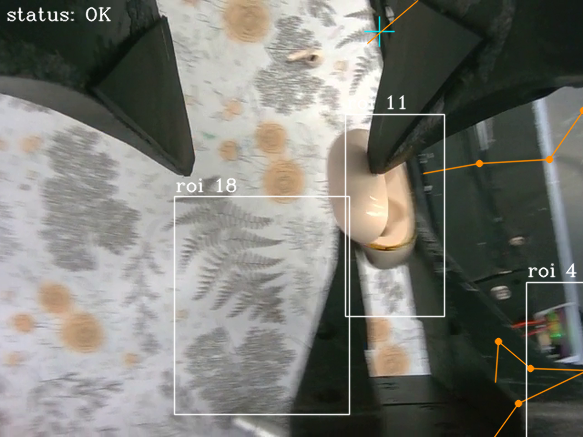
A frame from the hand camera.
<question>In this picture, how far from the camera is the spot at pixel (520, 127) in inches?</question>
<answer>approximately 14.9 inches</answer>
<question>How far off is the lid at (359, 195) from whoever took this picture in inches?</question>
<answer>approximately 5.8 inches</answer>
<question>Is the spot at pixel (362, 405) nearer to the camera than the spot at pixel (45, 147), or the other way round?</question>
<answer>the spot at pixel (362, 405)</answer>
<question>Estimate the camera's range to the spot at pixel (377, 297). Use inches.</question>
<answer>approximately 15.4 inches</answer>
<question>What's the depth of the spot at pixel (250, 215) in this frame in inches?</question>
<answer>approximately 14.5 inches</answer>
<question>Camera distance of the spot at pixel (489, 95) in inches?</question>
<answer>approximately 3.0 inches</answer>
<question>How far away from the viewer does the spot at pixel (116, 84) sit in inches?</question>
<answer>approximately 3.1 inches</answer>
